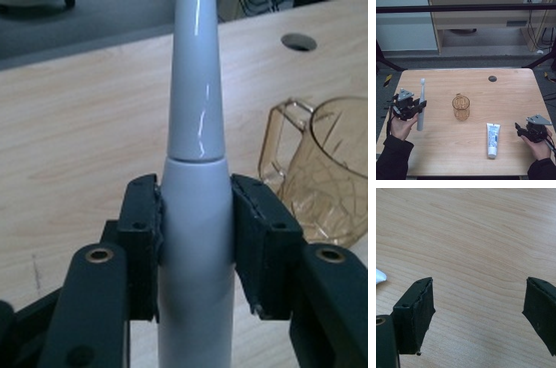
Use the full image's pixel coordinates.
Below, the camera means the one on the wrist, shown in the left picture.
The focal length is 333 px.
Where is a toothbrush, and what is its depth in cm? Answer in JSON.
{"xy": [195, 199], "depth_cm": 8.9}
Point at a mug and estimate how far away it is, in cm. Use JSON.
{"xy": [354, 174], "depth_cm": 18.4}
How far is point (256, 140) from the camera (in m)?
0.340
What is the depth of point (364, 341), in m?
0.049
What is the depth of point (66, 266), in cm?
25.6
